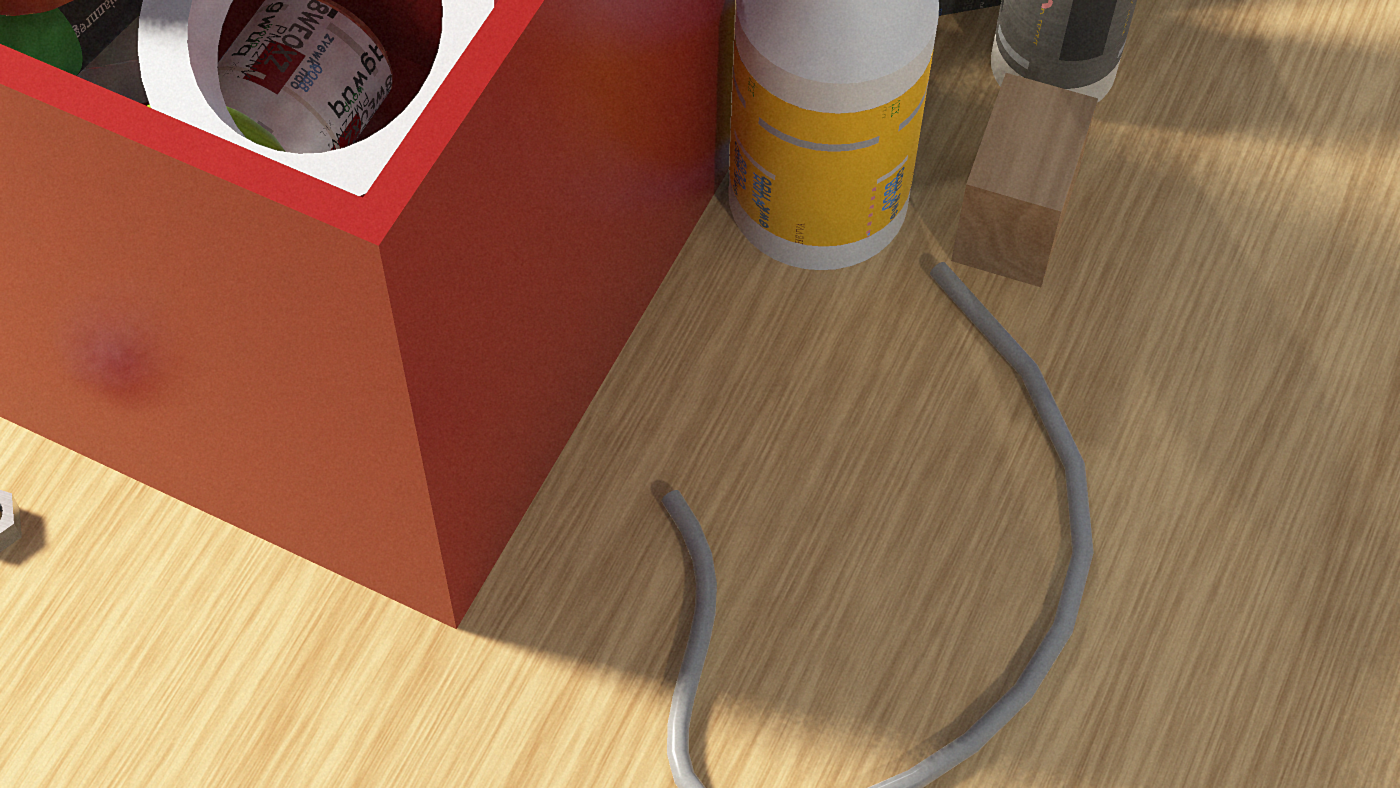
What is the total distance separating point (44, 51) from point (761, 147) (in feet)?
0.783

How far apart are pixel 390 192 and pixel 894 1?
21.7cm

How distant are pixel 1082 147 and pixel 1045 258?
0.040m

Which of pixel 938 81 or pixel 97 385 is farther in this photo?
pixel 938 81

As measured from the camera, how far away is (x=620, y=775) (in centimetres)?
69.0

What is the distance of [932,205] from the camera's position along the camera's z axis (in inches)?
31.37

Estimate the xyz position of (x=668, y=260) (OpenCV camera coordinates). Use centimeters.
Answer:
(-1.1, -4.6, 77.6)

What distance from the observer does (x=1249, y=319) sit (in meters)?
0.775

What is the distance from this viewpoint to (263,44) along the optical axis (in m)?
0.759

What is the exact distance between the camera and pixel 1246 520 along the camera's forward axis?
0.736m

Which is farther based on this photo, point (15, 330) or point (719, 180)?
point (719, 180)

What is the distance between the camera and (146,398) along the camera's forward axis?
673 mm

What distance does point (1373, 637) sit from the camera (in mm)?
716

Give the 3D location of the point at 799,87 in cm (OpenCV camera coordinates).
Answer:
(3.1, -9.5, 69.7)

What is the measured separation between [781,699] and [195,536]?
0.648 ft

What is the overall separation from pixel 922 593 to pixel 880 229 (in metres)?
0.132

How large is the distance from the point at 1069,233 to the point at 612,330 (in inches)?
6.70

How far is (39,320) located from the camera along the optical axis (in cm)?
66.1

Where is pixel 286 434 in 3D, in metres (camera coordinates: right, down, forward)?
(-0.119, 0.012, 0.645)

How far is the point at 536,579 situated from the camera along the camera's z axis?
72.2cm
